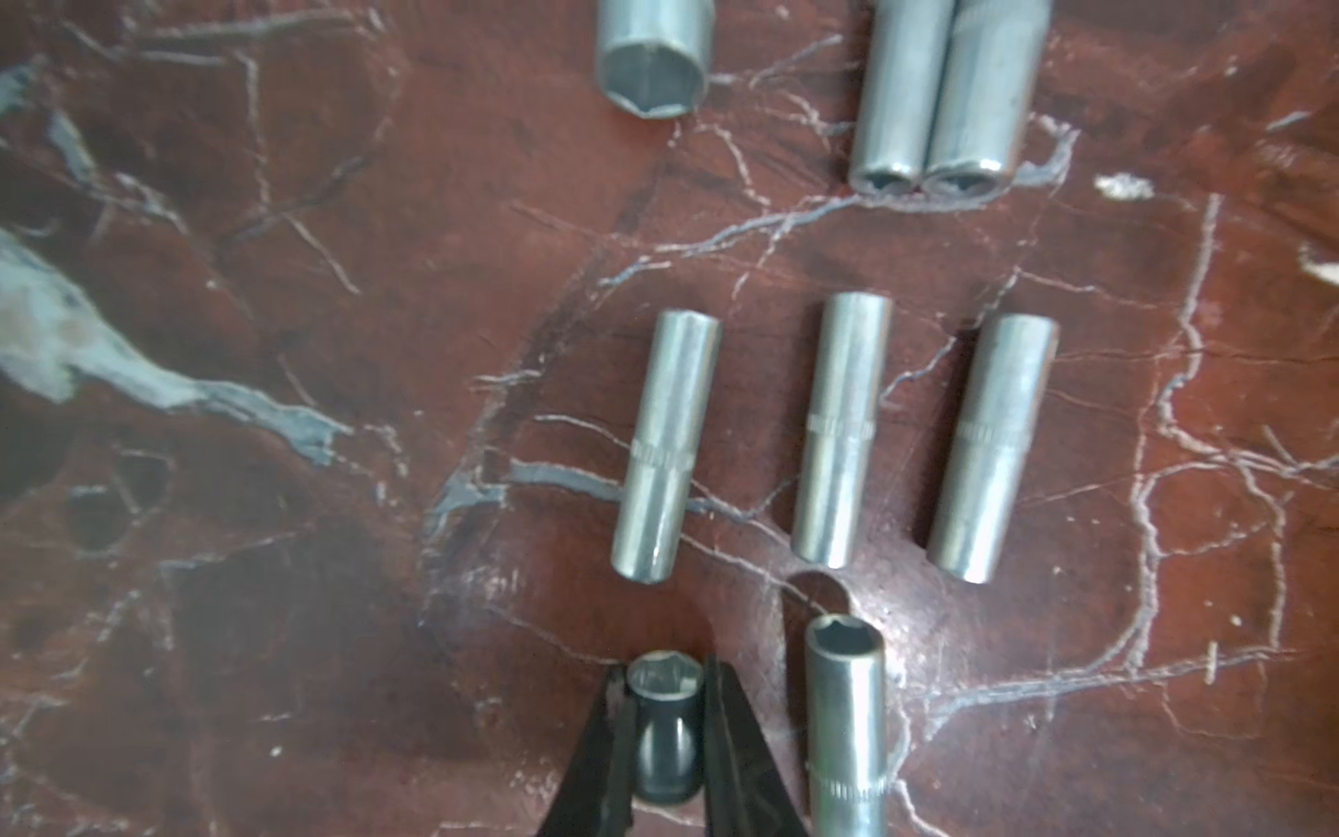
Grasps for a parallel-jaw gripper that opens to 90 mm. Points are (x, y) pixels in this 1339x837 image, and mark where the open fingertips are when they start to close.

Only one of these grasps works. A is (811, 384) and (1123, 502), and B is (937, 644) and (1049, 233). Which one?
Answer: B

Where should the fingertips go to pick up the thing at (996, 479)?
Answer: [[932, 620], [1015, 253]]

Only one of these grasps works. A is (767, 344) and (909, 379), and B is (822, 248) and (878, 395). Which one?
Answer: A

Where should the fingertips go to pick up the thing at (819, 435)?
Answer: [[759, 389], [908, 407]]

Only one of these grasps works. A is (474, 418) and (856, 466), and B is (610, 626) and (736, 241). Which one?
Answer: B

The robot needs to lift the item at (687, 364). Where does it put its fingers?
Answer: [[573, 423], [751, 463]]

